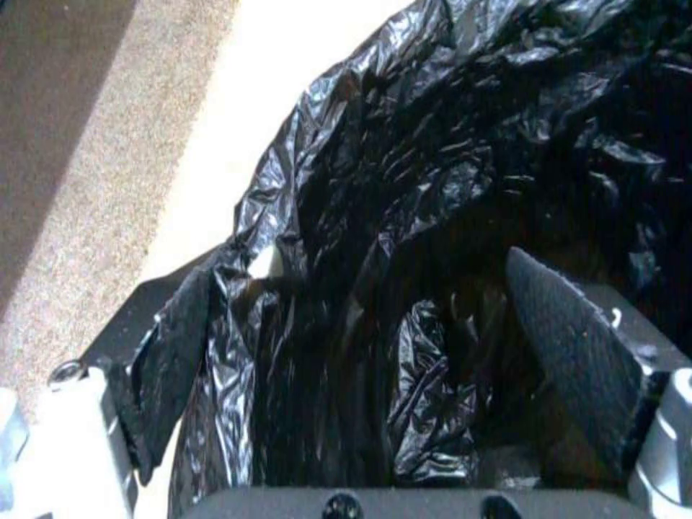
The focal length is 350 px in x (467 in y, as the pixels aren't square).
Operator: Compute the depth of the surface at (241,89) in camera coordinates. Answer in millimeters.
Robot: 447 millimeters
Operator: From the camera, how far is the surface at (32,176) (millimeters)?
Robot: 441 millimeters
Operator: camera distance: the surface at (271,20) less than the surface at (89,317)?
Robot: No
Operator: Let me know the depth of the surface at (51,114). Answer in millimeters.
Robot: 459 millimeters
Operator: The surface at (124,225) — depth (millimeters)?
Robot: 419 millimeters
Operator: Distance of the surface at (134,117) from the lens (millimeters)?
Robot: 450 millimeters
Operator: How far is it from the surface at (124,225) over to the surface at (51,114) (millimeters)?
Robot: 170 millimeters
Operator: What's the distance between the surface at (32,176) and the surface at (241,89) (millimeters)?
Robot: 275 millimeters
